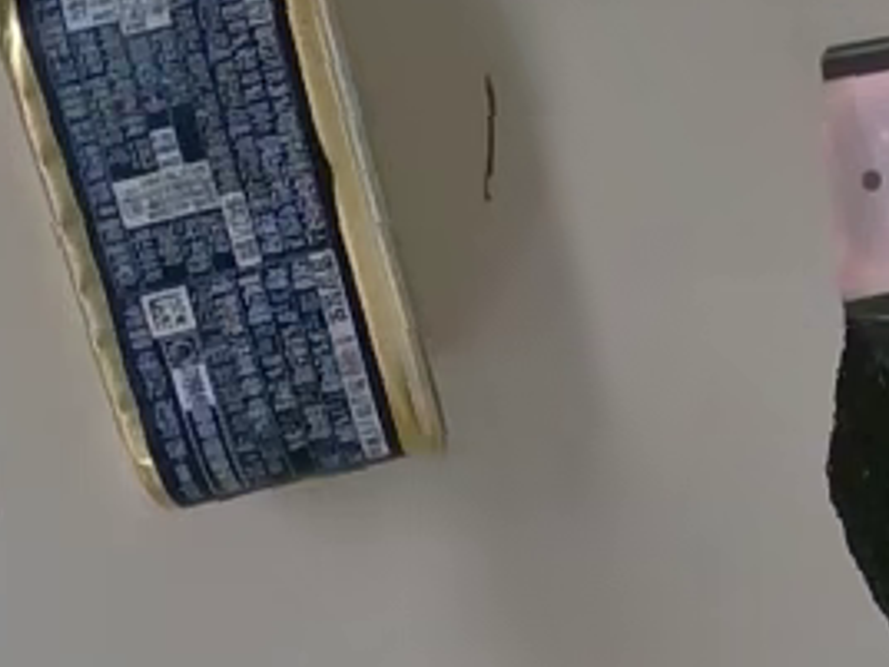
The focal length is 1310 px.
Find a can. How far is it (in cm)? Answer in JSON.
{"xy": [187, 97], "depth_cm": 19.6}
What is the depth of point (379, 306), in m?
0.21
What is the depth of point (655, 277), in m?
0.27
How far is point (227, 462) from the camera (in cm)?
21.3
